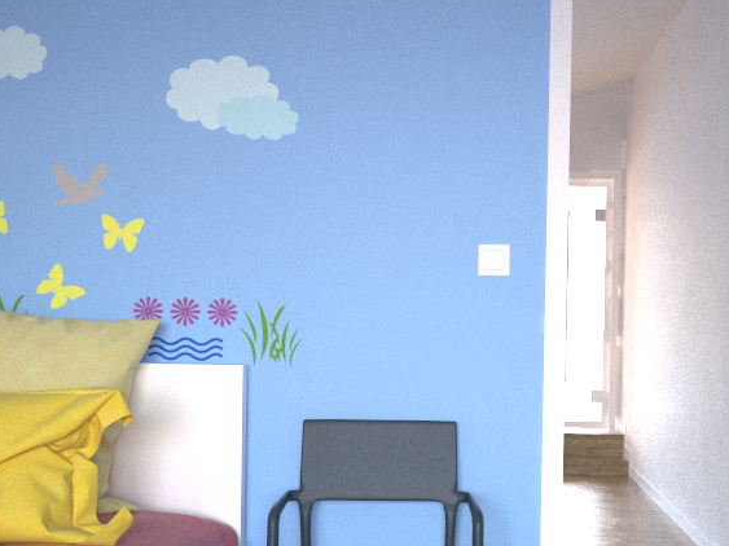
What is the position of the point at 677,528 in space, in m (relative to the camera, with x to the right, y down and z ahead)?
(1.82, 1.48, 6.47)

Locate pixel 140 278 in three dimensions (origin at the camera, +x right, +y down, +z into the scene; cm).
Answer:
(-58, 2, 303)

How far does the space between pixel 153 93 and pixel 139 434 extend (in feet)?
2.88

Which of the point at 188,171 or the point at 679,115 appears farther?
the point at 679,115

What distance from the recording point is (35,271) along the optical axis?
3060 mm

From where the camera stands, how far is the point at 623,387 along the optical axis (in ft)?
30.0

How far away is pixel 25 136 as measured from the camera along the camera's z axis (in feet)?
10.1

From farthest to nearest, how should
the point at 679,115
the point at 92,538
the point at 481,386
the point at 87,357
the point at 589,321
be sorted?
1. the point at 589,321
2. the point at 679,115
3. the point at 481,386
4. the point at 87,357
5. the point at 92,538

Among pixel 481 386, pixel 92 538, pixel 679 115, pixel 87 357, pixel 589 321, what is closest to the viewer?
pixel 92 538

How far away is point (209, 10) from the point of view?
120 inches

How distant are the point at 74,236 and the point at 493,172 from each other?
1.10m

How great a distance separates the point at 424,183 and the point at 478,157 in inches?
6.1

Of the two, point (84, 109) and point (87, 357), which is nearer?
point (87, 357)

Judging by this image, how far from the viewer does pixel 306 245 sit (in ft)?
9.83

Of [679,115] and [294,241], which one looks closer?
[294,241]

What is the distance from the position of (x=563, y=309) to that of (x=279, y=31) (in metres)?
1.03

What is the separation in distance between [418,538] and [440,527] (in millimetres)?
65

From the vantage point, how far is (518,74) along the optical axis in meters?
2.96

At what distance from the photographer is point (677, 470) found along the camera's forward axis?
6675 millimetres

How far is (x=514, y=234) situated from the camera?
116 inches

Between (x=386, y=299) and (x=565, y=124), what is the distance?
642 millimetres

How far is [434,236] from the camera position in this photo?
2.97 m

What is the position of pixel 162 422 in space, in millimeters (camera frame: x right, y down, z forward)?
(-509, 380, 2930)
